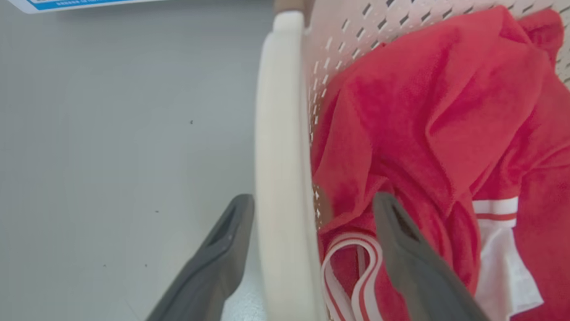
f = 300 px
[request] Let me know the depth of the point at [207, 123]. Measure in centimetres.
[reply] 24.1 cm
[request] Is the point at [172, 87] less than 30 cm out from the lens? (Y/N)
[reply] Y
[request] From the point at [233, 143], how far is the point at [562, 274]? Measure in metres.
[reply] 0.219 m
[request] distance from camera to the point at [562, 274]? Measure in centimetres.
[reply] 12.8 cm
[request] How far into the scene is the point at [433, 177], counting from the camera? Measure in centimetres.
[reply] 13.6 cm
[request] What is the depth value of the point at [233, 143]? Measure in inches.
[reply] 9.4 in
